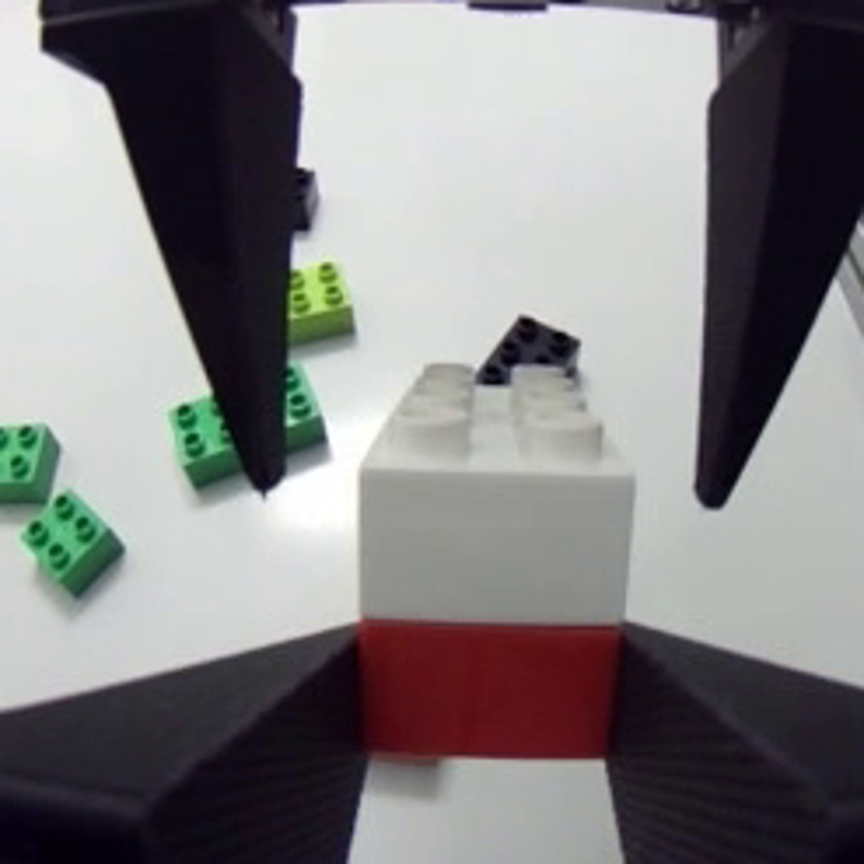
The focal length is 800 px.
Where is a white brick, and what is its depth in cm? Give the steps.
Position in the image: (498, 480)
Edge pixels: (361, 490), (630, 499)
Span in the image = sqrt((630 - 361)**2 + (499 - 490)**2) = 269 px
Actual span ~ 3.2 cm
Depth = focal length * actual span / span in the image = 800 * 3.2 / 269 = 9.5 cm
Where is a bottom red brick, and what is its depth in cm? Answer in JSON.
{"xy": [473, 690], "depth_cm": 9.8}
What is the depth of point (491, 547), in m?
0.09
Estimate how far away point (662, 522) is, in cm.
32.3
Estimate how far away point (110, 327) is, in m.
0.38
